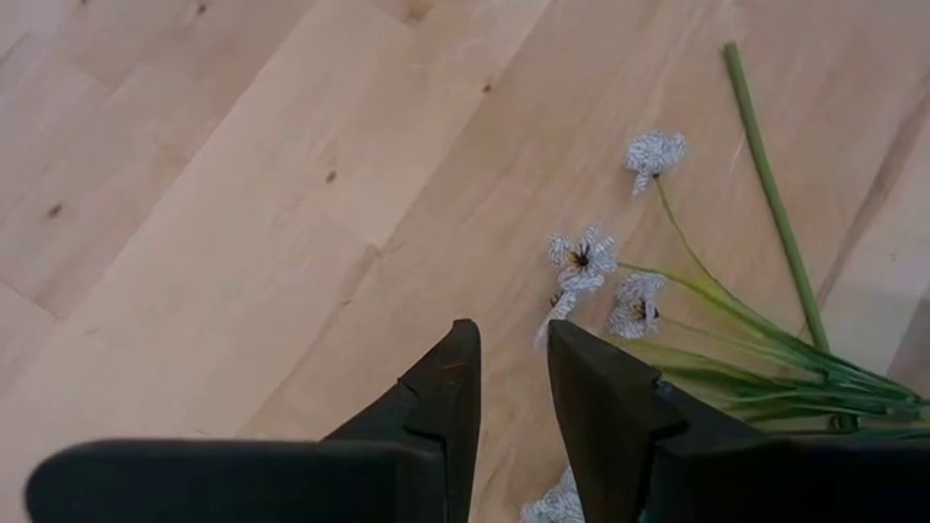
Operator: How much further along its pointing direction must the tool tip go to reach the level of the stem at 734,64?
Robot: Roughly 16.6cm.
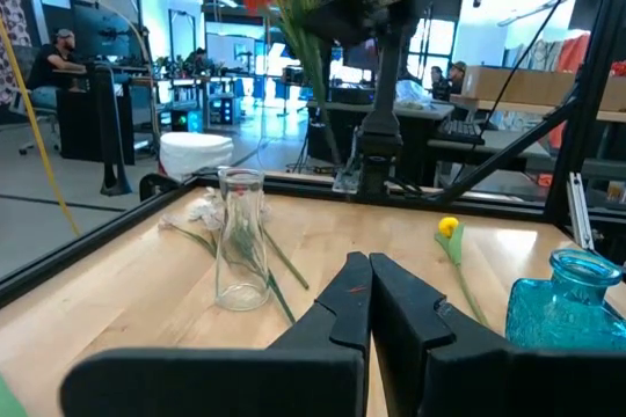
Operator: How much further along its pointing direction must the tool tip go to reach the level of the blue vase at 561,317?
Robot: Roughly 12.5cm.
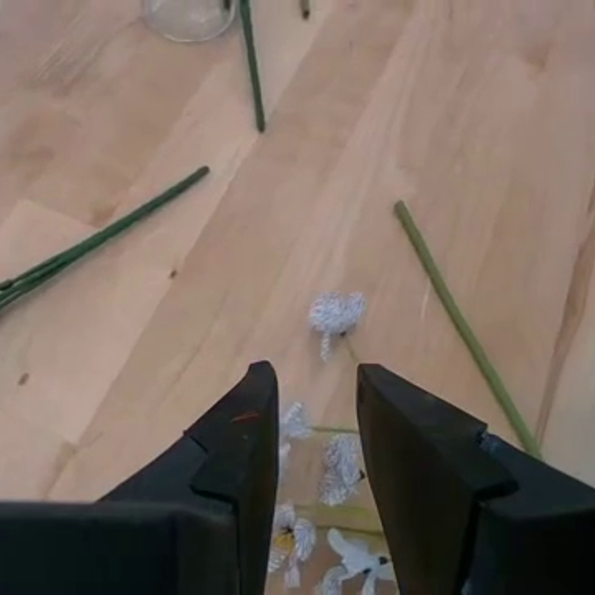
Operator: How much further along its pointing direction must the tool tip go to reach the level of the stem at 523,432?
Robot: Roughly 11.9cm.
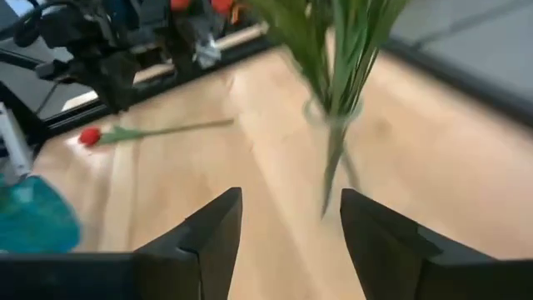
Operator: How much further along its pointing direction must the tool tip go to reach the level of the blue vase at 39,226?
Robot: Roughly 16.5cm.
